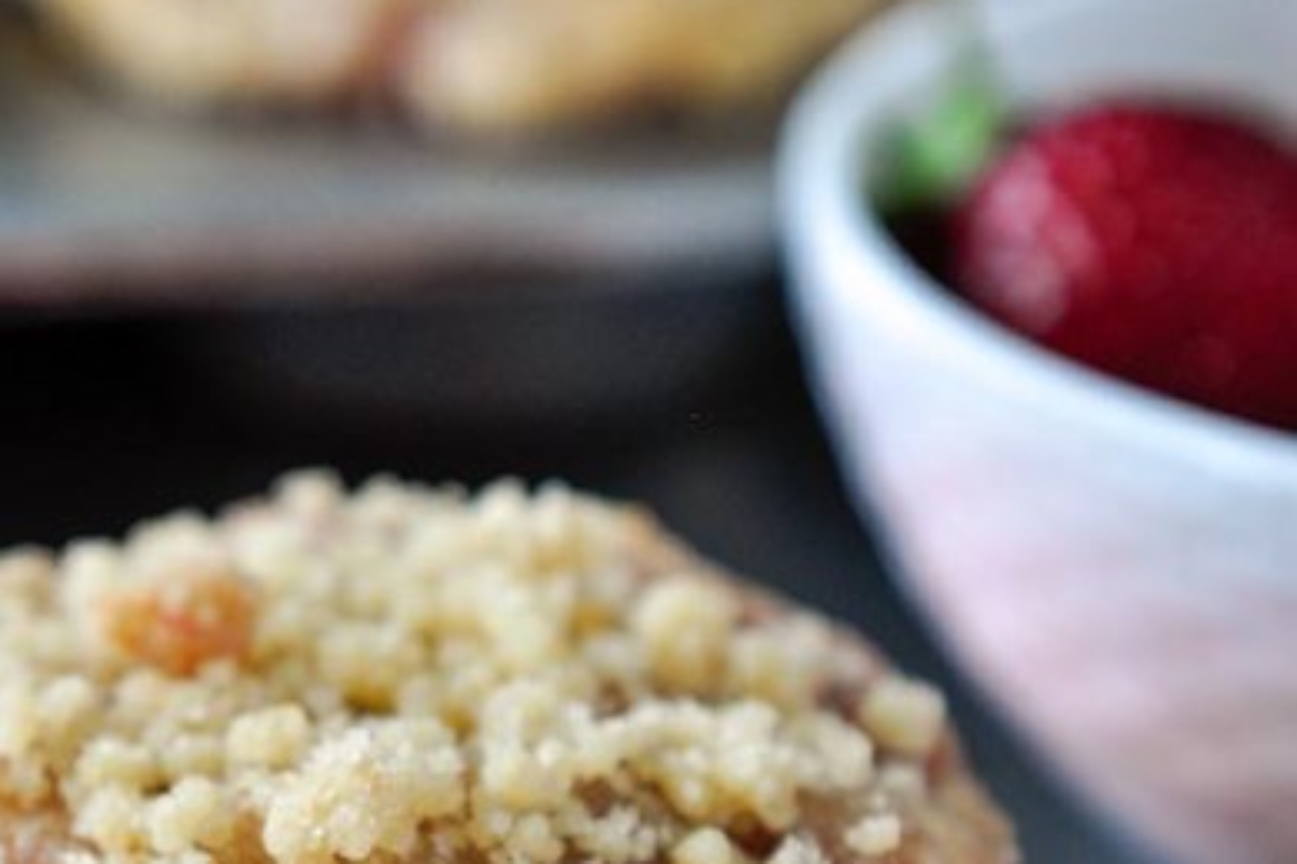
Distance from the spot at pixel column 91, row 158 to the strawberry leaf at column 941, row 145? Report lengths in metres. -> ~0.099 m
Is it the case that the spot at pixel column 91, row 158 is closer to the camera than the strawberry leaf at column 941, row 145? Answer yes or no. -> no
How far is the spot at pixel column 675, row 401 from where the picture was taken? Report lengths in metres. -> ~0.414 m
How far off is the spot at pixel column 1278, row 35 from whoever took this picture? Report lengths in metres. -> ~0.381 m
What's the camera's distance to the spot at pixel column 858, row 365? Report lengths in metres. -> ~0.327 m
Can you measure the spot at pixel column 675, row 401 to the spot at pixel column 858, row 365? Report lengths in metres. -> ~0.087 m
